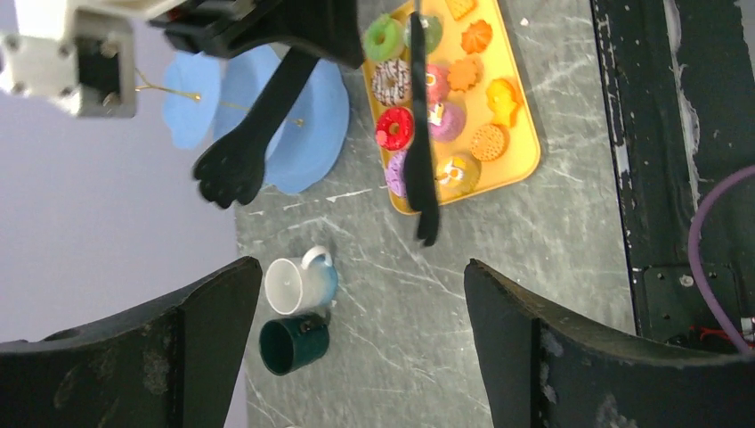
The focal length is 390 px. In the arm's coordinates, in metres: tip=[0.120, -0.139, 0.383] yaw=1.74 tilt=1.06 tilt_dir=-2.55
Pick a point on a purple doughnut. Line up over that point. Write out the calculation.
Purple doughnut: at (444, 131)
Going straight down, the gripper lands at: (560, 240)
Error right in the picture ≈ -0.135 m
Error up in the picture ≈ 0.143 m
Picture right, in the arm's axes = (cos(yaw), sin(yaw)) = (cos(1.74), sin(1.74)) = (-0.168, 0.986)
Picture up, in the arm's axes = (-sin(yaw), cos(yaw)) = (-0.986, -0.168)
Move = error right · picture right + error up · picture up = -0.135 · (-0.168, 0.986) + 0.143 · (-0.986, -0.168) = (-0.118, -0.157) m
Goal = tip + move = (0.120, -0.139) + (-0.118, -0.157) = (0.002, -0.296) m
Length of the move = √((-0.118)² + (-0.157)²) = 0.196 m
Lined up before moving (within 0.02 m)? 0.196 ≥ 0.02, so no
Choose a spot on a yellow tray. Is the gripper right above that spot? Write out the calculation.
Yellow tray: at (504, 171)
Going straight down, the gripper lands at: (560, 240)
Error right in the picture ≈ -0.064 m
Error up in the picture ≈ 0.087 m
Picture right, in the arm's axes = (cos(yaw), sin(yaw)) = (cos(1.74), sin(1.74)) = (-0.168, 0.986)
Picture up, in the arm's axes = (-sin(yaw), cos(yaw)) = (-0.986, -0.168)
Move = error right · picture right + error up · picture up = -0.064 · (-0.168, 0.986) + 0.087 · (-0.986, -0.168) = (-0.075, -0.078) m
Goal = tip + move = (0.120, -0.139) + (-0.075, -0.078) = (0.045, -0.217) m
Length of the move = √((-0.075)² + (-0.078)²) = 0.108 m
Lined up (within 0.02 m)? 0.108 ≥ 0.02, so no
